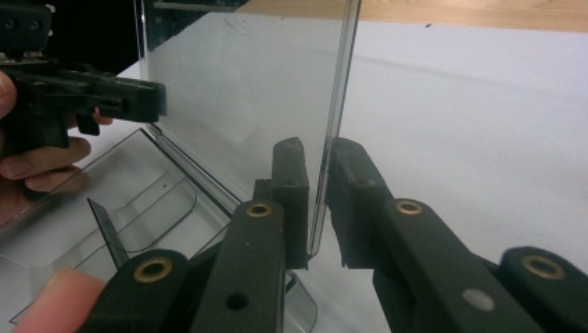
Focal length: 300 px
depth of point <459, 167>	16.7cm.
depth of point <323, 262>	15.5cm.
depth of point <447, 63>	22.8cm.
